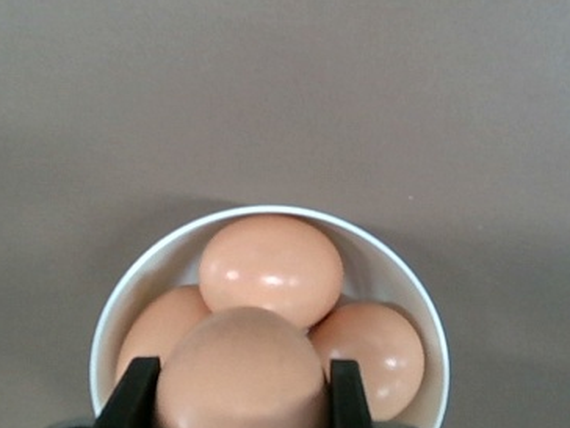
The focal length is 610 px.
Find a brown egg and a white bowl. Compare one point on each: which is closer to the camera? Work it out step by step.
Brown egg: pixel (271, 262), depth ≈ 19.0 cm
White bowl: pixel (379, 275), depth ≈ 21.4 cm
Comparison: 19.0 < 21.4
Closer to the camera: brown egg
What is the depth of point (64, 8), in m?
0.227
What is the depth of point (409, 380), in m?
0.197
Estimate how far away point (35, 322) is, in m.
0.243
